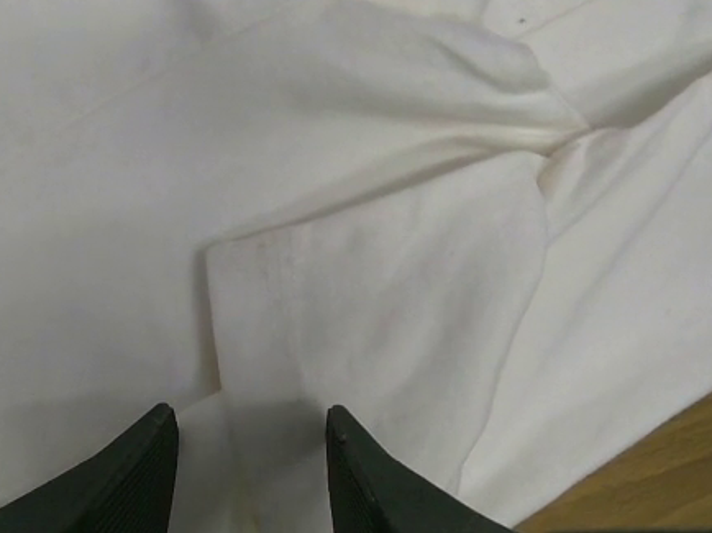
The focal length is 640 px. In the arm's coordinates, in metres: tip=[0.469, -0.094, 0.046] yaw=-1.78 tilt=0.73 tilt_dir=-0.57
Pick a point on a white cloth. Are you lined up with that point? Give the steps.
White cloth: at (369, 297)
Spot straight below the gripper: (232, 400)
Gap right in the picture ≈ 0.037 m
Gap up in the picture ≈ 0.025 m
Picture right, in the arm's axes = (cos(yaw), sin(yaw)) = (cos(-1.78), sin(-1.78)) = (-0.208, -0.978)
Picture up, in the arm's axes = (-sin(yaw), cos(yaw)) = (0.978, -0.208)
Move = gap right × picture right + gap up × picture up = 0.037 × (-0.208, -0.978) + 0.025 × (0.978, -0.208) = (0.017, -0.041) m
New position = tip + move = (0.469, -0.094) + (0.017, -0.041) = (0.486, -0.135) m
Distance to move = √(0.017² + (-0.041)²) = 0.044 m
Lined up (within 0.02 m)? 0.044 ≥ 0.02, so no
